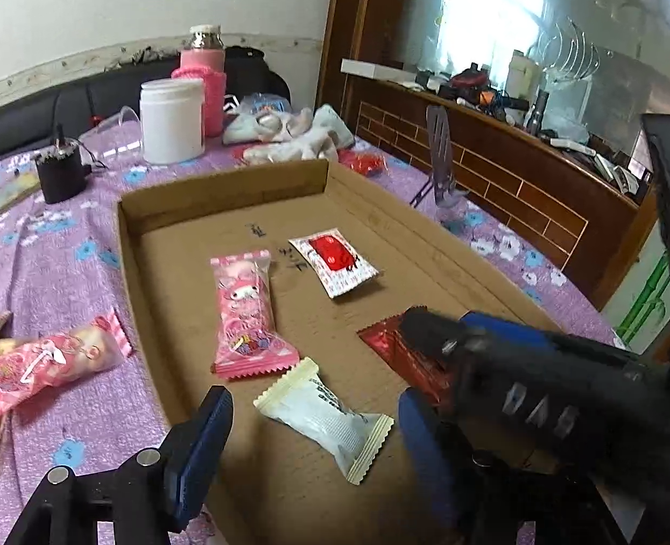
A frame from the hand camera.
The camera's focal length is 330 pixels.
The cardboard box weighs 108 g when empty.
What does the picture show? A black gripper reaches over an open cardboard box holding several small wrapped packets, on a table with a purple floral cloth.
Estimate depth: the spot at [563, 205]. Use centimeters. 67.5 centimetres
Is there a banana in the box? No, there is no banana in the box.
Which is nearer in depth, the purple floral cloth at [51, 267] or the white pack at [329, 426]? the white pack
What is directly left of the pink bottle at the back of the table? A white tub with a lid
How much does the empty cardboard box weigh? 108 g
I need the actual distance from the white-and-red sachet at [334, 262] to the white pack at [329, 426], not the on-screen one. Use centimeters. 11.6 centimetres
